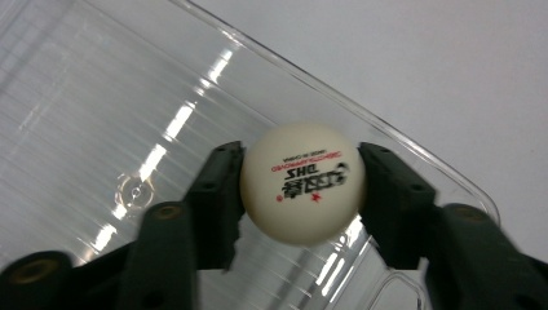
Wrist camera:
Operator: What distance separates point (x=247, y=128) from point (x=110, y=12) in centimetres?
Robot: 10.8
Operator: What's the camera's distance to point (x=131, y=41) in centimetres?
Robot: 16.5
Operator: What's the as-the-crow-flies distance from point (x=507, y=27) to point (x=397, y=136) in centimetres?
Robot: 9.9
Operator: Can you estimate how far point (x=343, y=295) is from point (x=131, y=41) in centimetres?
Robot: 19.1
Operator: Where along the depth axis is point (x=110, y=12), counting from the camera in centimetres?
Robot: 16.6
